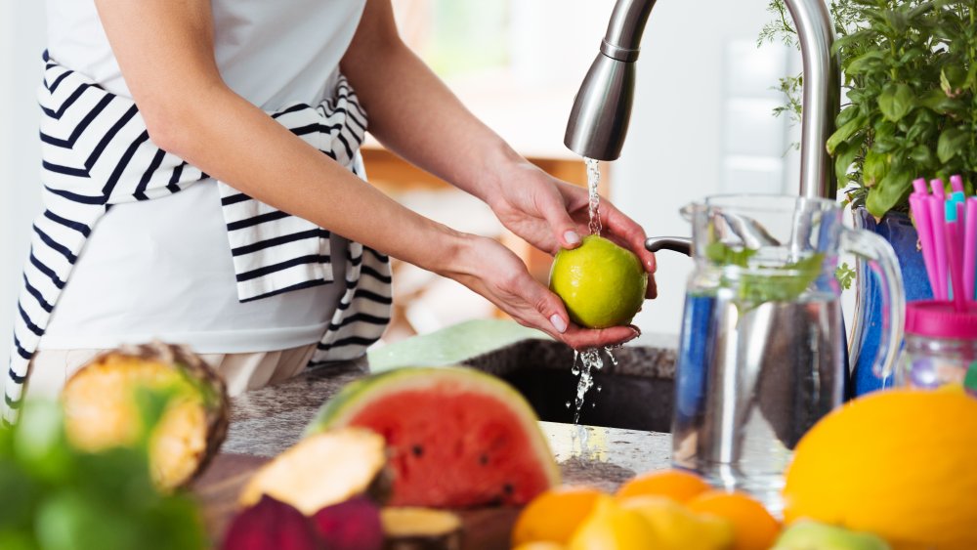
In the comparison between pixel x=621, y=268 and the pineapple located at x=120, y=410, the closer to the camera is the pineapple located at x=120, y=410.
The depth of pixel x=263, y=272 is 215 centimetres.
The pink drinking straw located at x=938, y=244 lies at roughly 147 centimetres from the camera.
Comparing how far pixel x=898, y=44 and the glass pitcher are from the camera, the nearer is the glass pitcher.
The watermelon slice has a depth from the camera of 130 centimetres.
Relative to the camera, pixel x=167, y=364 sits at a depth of 134 centimetres.
